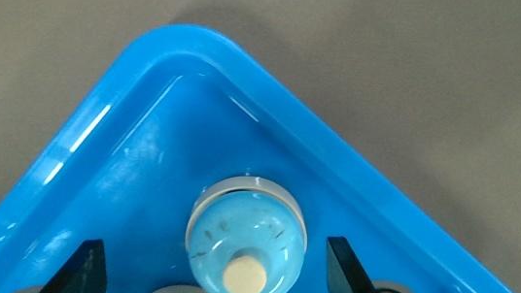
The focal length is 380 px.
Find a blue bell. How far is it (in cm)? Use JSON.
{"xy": [247, 238], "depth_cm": 16.8}
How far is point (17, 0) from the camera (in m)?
0.19
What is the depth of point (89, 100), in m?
0.17
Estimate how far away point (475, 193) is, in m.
0.20
